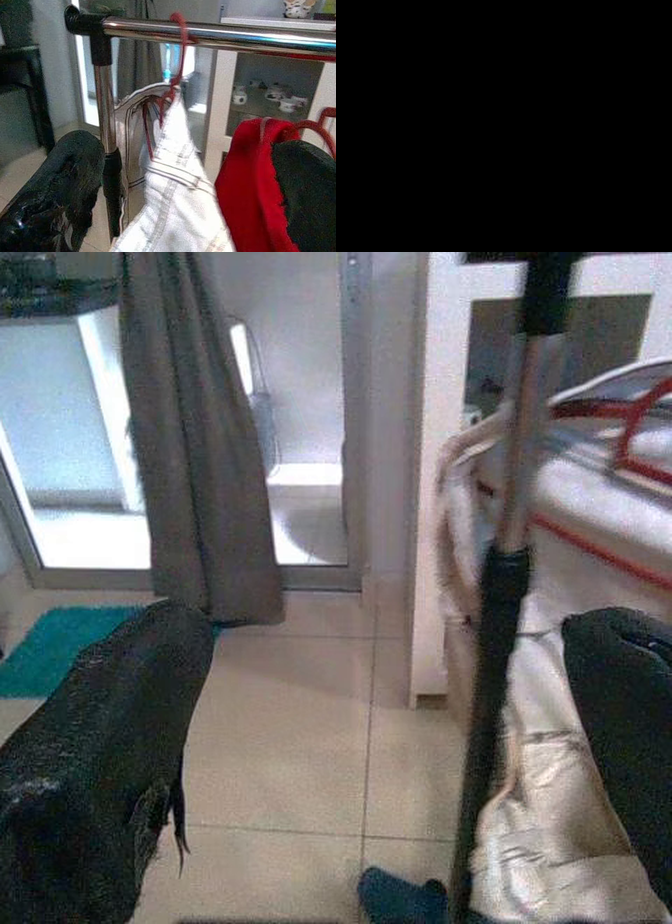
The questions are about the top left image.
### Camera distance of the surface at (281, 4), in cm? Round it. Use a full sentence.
From where the picture was taken, the surface at (281, 4) is about 99 centimeters away.

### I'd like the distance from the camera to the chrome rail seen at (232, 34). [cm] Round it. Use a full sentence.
Along the camera's viewing axis, the chrome rail seen at (232, 34) is 21 centimeters out.

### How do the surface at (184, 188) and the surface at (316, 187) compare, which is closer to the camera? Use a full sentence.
Between the surface at (184, 188) and the surface at (316, 187), the one closer to the camera is the surface at (316, 187).

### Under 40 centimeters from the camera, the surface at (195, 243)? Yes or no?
Yes.

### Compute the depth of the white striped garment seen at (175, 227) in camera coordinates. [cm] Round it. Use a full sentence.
From the viewpoint of this photo, the white striped garment seen at (175, 227) is 18 centimeters away.

